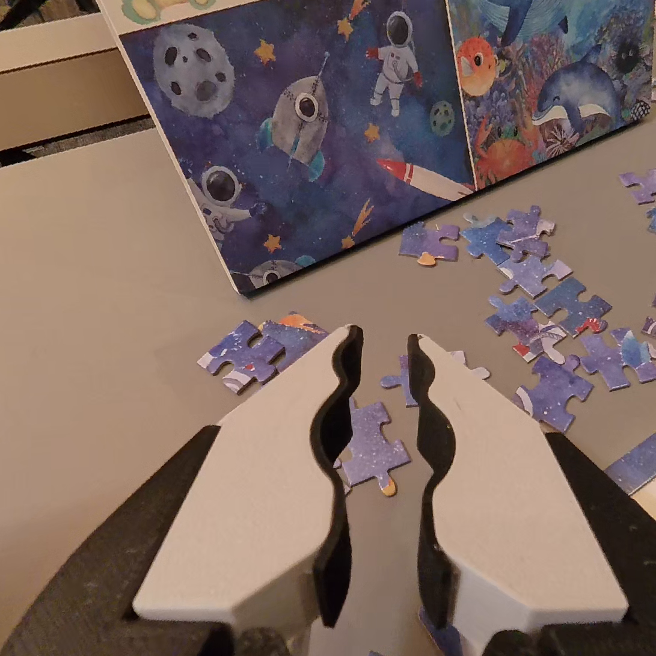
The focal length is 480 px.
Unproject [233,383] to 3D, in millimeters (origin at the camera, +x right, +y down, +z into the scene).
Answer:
(-41, 27, 227)

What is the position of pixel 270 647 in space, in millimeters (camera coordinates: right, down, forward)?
(-7, 39, 56)

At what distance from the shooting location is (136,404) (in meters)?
0.226

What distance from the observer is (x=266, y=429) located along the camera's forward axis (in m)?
0.096

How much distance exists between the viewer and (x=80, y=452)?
0.704 feet

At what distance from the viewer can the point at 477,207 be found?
28.6cm

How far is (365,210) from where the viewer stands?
0.872ft

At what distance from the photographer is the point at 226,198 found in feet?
0.782

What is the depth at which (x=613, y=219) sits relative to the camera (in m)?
0.272

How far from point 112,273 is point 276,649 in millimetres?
253

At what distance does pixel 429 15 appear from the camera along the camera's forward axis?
0.822 ft

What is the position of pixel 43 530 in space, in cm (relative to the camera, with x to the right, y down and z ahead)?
(-10.7, 7.9, 19.5)

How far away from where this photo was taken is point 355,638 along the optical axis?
15.8 centimetres
